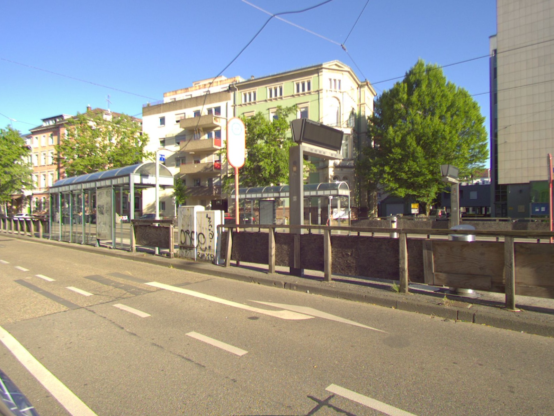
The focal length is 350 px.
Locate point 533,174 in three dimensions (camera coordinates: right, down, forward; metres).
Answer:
(23.70, -2.97, 32.27)

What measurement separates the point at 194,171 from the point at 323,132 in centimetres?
3545

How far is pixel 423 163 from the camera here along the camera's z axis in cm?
2877

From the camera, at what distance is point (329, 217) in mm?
20315

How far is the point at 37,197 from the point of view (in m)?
59.4

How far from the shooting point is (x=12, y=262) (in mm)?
10279

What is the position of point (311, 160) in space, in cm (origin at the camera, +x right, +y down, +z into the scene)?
(355, -485, 3618)

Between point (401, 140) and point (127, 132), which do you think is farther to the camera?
point (127, 132)

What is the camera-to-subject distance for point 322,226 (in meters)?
6.53

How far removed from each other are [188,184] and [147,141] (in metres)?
8.85

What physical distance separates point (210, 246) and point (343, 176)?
2757cm

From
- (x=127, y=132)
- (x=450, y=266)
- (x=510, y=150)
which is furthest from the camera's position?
(x=127, y=132)

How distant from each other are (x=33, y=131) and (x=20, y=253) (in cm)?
5869

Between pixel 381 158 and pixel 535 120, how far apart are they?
49.8 feet

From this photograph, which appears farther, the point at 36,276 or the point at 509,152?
the point at 509,152

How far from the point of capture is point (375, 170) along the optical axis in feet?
98.5

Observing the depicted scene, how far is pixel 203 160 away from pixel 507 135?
3256cm

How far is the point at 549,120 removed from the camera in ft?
103

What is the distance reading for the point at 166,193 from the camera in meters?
45.3

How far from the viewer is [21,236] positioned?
20.0 metres

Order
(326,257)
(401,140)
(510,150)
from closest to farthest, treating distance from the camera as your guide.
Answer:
(326,257)
(401,140)
(510,150)

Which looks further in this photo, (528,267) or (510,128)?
(510,128)

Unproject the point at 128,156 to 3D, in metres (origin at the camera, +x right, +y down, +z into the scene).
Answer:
(-19.93, -6.63, 46.01)
